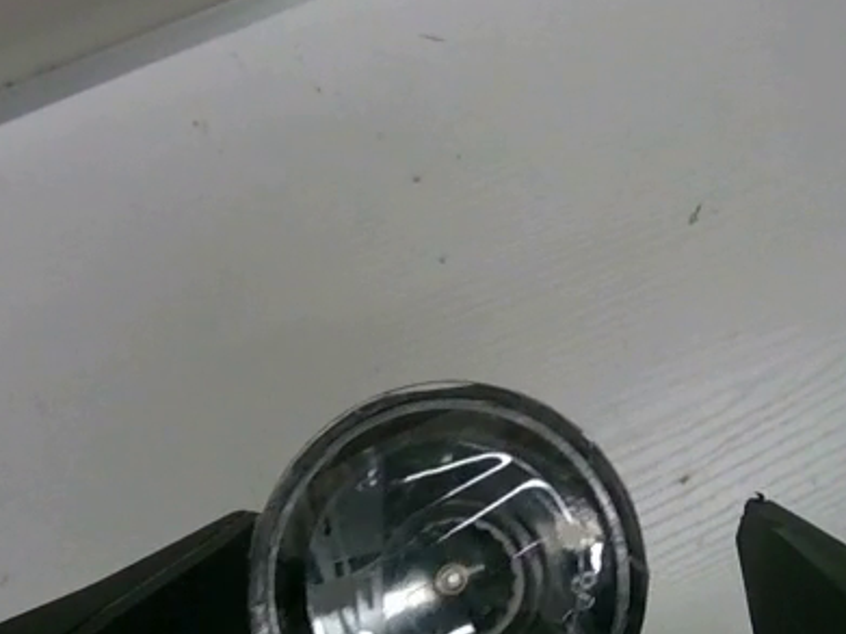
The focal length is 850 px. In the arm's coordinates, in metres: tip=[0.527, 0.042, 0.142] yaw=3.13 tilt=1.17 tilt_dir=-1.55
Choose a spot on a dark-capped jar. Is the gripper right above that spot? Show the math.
Dark-capped jar: pixel (448, 578)
Going straight down, the gripper lands at: (503, 526)
Error right in the picture ≈ -0.006 m
Error up in the picture ≈ -0.010 m
Picture right, in the arm's axes = (cos(yaw), sin(yaw)) = (cos(3.13), sin(3.13)) = (-1.000, 0.012)
Picture up, in the arm's axes = (-sin(yaw), cos(yaw)) = (-0.012, -1.000)
Move = error right × picture right + error up × picture up = -0.006 × (-1.000, 0.012) + (-0.010) × (-0.012, -1.000) = (0.006, 0.010) m
Target = tip + move = (0.527, 0.042) + (0.006, 0.010) = (0.533, 0.052) m
Length of the move = √(0.006² + 0.010²) = 0.012 m
Lined up (within 0.02 m)? 0.012 < 0.02, so yes
